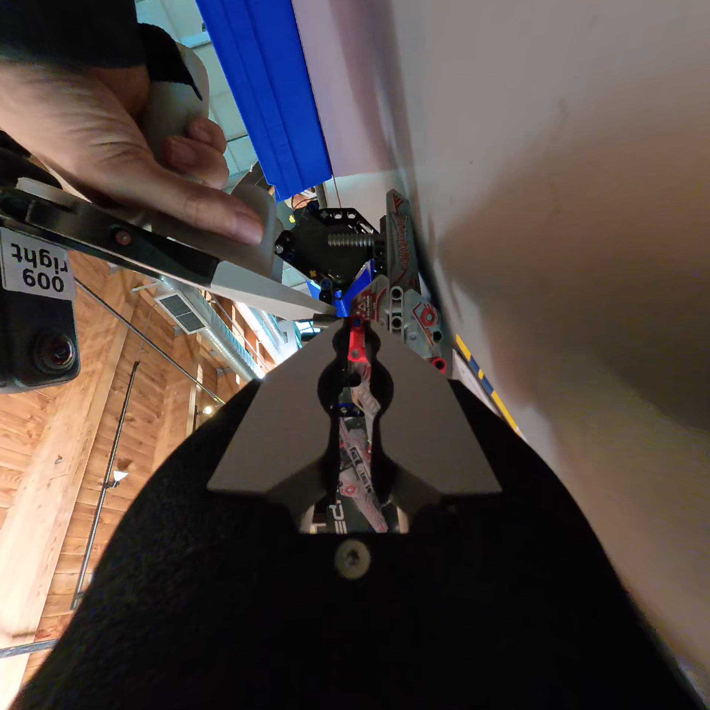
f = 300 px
Between the spot at pixel x=191, y=28 and the spot at pixel x=414, y=510, what's closest to the camera? Answer in JSON.
Answer: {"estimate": "spot at pixel x=414, y=510"}
Could you check which is nearer to the camera, the spot at pixel x=525, y=207 or the spot at pixel x=94, y=472? Answer in JSON.
Answer: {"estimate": "spot at pixel x=525, y=207"}
please estimate depth for the spot at pixel x=93, y=337
Give it in m. Answer in JSON.
Answer: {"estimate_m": 3.07}
how far apart the spot at pixel x=94, y=472 and the spot at pixel x=93, y=337
Give it in m. Answer in JSON.
Answer: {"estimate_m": 1.33}
Depth of the spot at pixel x=519, y=17 from the viewer? Give it in m. Answer in JSON.
Answer: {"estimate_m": 0.06}
